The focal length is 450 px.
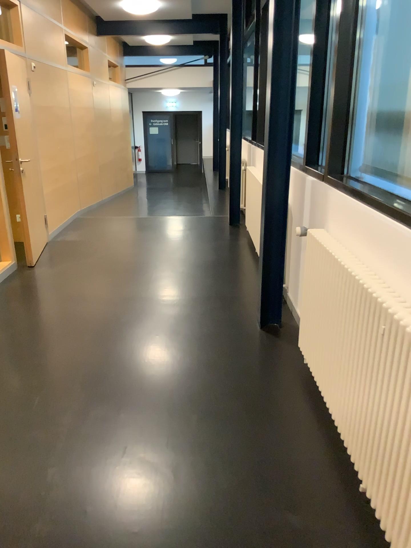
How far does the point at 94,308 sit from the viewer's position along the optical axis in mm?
3564

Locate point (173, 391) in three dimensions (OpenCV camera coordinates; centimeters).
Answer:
(-17, 68, 250)

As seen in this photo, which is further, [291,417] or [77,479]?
[291,417]

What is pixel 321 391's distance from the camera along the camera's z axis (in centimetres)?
232

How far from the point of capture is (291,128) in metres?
3.10

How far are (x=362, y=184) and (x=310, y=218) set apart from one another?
702mm

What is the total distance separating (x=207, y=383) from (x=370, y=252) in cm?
118

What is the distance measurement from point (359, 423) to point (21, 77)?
4383 mm

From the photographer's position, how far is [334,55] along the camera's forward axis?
2.62 m

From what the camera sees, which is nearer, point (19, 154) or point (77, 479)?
point (77, 479)

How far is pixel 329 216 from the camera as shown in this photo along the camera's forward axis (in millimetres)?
2504

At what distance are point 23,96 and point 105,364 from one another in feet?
10.2

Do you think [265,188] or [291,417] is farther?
[265,188]

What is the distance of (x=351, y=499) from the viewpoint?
179cm

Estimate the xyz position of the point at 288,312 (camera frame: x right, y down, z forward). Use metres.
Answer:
(0.62, 0.33, 3.32)

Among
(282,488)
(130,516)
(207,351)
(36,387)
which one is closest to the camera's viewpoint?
(130,516)

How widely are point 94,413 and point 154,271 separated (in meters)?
2.17

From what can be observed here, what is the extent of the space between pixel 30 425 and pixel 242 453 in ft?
3.43

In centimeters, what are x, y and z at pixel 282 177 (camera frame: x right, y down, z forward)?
(51, -59, 295)

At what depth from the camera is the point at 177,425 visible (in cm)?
222

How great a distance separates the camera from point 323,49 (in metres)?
2.88

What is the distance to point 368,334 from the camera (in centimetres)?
166

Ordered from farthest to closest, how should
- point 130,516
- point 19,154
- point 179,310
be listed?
point 19,154 → point 179,310 → point 130,516
